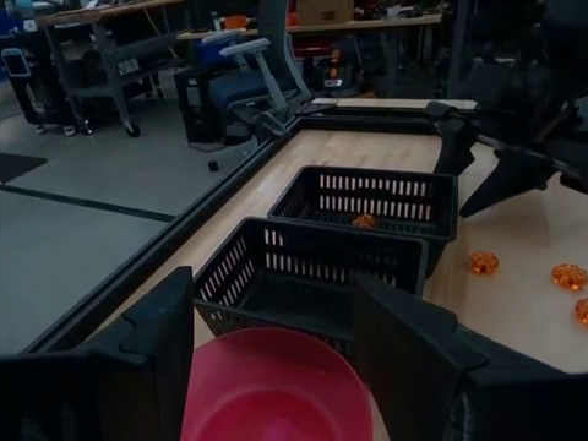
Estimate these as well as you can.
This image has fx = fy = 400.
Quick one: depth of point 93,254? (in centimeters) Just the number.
181
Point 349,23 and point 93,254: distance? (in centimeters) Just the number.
188
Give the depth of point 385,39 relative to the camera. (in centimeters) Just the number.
259
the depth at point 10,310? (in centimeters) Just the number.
150
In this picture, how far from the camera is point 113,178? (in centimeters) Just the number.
259
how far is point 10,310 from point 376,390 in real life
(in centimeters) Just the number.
186
